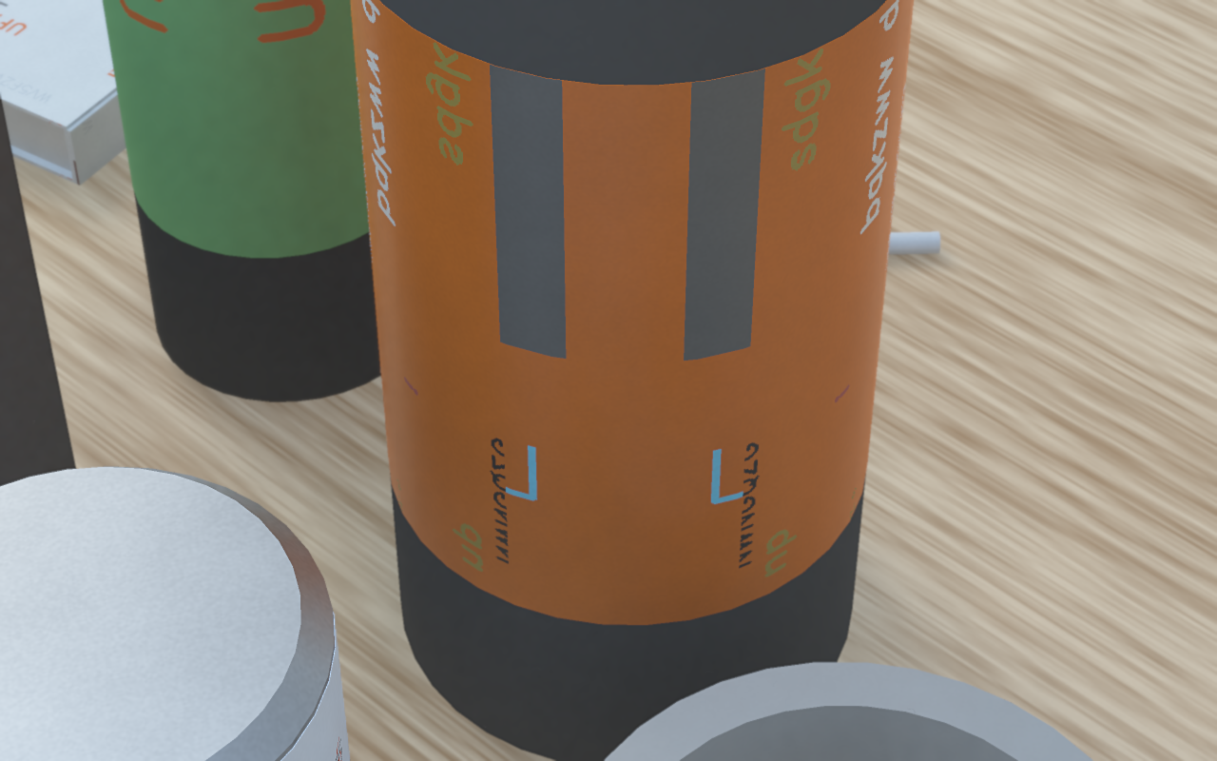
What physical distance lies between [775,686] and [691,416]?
0.048m

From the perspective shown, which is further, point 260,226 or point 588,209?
point 260,226

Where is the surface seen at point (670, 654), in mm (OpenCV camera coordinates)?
(11, 48, 447)

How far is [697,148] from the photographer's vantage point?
370 millimetres

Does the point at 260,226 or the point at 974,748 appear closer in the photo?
the point at 974,748

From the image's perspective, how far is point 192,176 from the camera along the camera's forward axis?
1.638 ft

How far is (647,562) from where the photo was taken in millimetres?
430

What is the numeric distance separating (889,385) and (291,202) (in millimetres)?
133

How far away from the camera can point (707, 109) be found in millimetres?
366

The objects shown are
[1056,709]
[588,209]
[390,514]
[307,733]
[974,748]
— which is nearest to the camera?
[307,733]

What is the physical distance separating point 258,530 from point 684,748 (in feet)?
0.319

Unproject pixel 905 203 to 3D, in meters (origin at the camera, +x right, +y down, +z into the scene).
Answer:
(0.068, -0.040, 0.586)

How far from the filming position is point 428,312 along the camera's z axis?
0.410 metres

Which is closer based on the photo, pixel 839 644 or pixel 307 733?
pixel 307 733

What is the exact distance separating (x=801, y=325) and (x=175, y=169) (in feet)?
0.502

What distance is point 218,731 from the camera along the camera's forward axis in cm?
31.9

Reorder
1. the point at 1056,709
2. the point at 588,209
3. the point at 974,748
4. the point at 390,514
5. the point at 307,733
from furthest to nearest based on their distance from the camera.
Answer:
the point at 390,514
the point at 1056,709
the point at 974,748
the point at 588,209
the point at 307,733

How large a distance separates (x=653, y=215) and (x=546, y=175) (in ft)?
0.056

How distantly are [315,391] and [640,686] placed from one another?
12.0cm

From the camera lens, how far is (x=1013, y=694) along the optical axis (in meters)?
0.481

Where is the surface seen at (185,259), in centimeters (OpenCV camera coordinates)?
(-8.5, -2.4, 51.7)

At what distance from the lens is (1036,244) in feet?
1.886

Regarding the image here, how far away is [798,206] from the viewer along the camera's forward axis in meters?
0.386
